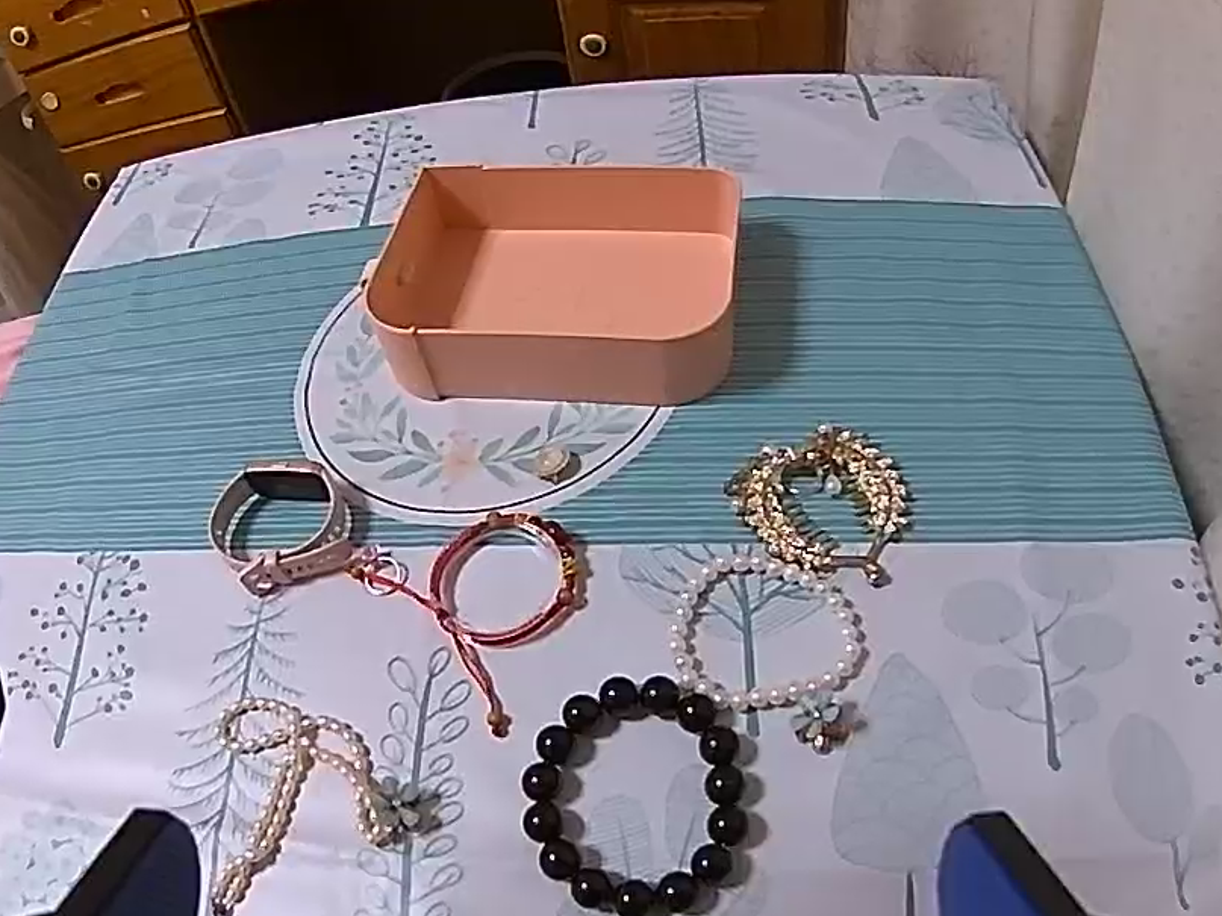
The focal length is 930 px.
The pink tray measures 18.6 cm across.
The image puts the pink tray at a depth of 48.7 cm.
